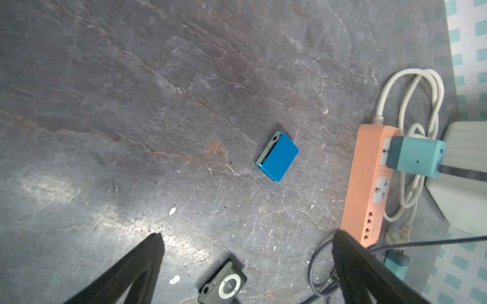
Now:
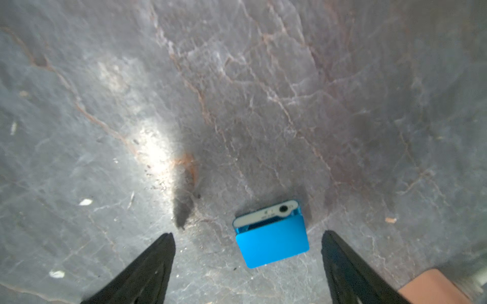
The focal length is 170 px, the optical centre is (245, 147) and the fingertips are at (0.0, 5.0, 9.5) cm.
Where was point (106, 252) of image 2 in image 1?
[198, 238]
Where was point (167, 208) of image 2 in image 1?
[218, 182]
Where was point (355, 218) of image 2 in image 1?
[310, 122]
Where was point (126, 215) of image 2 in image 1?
[198, 203]
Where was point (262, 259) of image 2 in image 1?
[281, 171]
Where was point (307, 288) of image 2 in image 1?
[313, 181]
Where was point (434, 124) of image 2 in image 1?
[311, 54]
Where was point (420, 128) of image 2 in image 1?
[307, 59]
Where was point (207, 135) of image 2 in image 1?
[218, 124]
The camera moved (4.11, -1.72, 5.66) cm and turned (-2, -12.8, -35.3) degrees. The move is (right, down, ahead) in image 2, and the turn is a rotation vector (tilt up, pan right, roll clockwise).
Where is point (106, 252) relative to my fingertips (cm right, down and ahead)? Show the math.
In image 1: (198, 238)
Lens distortion: small
With the camera's turn undone = (198, 238) rotated by (2, 12.8, 35.3) degrees = (197, 196)
Shift in x = 197 − 106 = 91 px
Pixels from centre = 197 − 245 = -48 px
Depth = (focal length × move right − pixels from centre × move ahead) / shift = (170 × 4.11 − (-48) × 5.66) / 91 = (698.7 − (-271.68)) / 91 = 970.38 / 91 = 10.7 cm
Right of the camera ≈ -8.7 cm
Down from the camera ≈ 6.2 cm
From the fingertips = (right, down, depth) − fingertips = (-8.7, 6.2, 10.7) − (0.0, 5.0, 9.5) = (-8.7, 1.2, 1.2) cm
Would closing now pinch that exact spot? no
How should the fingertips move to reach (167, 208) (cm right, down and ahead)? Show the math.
In image 1: (218, 182)
Lens distortion: small
With the camera's turn undone = (218, 182) rotated by (2, 12.8, 35.3) degrees = (241, 165)
Shift in x = 241 − 167 = 74 px
Pixels from centre = 241 − 245 = -4 px
Depth = (focal length × move right − pixels from centre × move ahead) / shift = (170 × 4.11 − (-4) × 5.66) / 74 = (698.7 − (-22.64)) / 74 = 721.34 / 74 = 9.7 cm
Right of the camera ≈ -4.5 cm
Down from the camera ≈ 3.3 cm
From the fingertips = (right, down, depth) − fingertips = (-4.5, 3.3, 9.7) − (0.0, 5.0, 9.5) = (-4.5, -1.7, 0.2) cm
Would closing now pinch that exact spot? maybe
